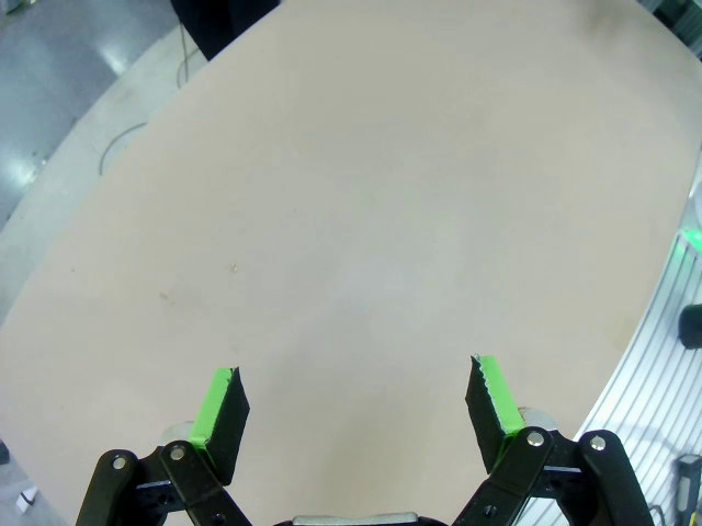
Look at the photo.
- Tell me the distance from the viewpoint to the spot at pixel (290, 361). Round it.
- Looks like 37 cm.
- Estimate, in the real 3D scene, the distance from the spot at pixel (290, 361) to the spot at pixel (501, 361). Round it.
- Approximately 21 cm.
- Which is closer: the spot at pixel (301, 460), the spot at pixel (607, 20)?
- The spot at pixel (301, 460), I think.
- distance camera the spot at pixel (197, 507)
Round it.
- Around 7 cm.
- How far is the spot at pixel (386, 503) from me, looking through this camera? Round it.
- The spot at pixel (386, 503) sits about 34 cm away.
